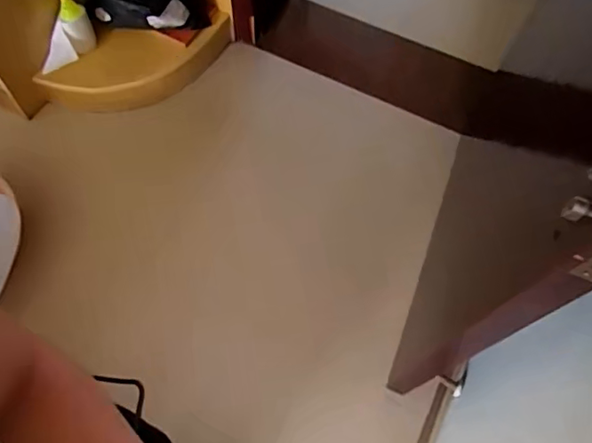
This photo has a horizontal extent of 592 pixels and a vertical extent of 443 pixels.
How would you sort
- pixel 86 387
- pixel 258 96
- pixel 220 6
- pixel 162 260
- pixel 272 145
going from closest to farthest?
1. pixel 86 387
2. pixel 220 6
3. pixel 258 96
4. pixel 272 145
5. pixel 162 260

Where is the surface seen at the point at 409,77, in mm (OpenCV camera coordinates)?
(419, -538, 1945)

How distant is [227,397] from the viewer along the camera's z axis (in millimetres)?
2321

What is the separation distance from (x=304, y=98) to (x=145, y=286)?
1.141 metres

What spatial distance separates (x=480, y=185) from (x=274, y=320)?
1229 millimetres

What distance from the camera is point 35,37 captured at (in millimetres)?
1468

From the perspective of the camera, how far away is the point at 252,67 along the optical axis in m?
1.816

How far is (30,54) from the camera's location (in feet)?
4.887

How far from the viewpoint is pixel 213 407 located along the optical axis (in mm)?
2322

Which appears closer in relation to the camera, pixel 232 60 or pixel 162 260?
pixel 232 60

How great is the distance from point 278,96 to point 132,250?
0.989 metres

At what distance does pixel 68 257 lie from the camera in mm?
2361

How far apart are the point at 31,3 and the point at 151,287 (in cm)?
134.9

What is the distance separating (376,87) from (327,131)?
0.252 metres

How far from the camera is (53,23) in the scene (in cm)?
145.3

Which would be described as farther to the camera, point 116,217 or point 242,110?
point 116,217

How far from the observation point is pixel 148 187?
229.0 centimetres

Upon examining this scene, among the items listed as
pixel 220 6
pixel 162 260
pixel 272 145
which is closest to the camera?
pixel 220 6

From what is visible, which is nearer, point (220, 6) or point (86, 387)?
point (86, 387)

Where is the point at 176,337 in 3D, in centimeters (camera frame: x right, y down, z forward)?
(-53.5, 50.9, 240.3)

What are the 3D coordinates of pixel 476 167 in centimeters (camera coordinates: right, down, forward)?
(50.4, -15.6, 150.4)

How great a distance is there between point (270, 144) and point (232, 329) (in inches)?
32.81

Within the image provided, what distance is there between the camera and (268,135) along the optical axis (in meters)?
2.123
